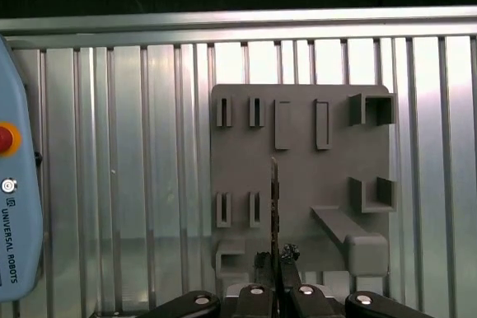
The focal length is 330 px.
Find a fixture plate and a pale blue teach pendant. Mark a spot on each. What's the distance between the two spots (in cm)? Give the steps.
Fixture plate: at (336, 168), depth ≈ 37.7 cm
Pale blue teach pendant: at (7, 199), depth ≈ 34.1 cm
Offset in the image plane ≈ 35.7 cm
Depth offset = 37.7 - 34.1 = 3.6 cm
Total distance = sqrt(offset in the image plane^2 + depth offset^2) = sqrt(35.7^2 + 3.6^2) = 35.9 cm
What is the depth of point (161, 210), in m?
0.380
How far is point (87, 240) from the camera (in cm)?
37.7
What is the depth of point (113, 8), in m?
1.168
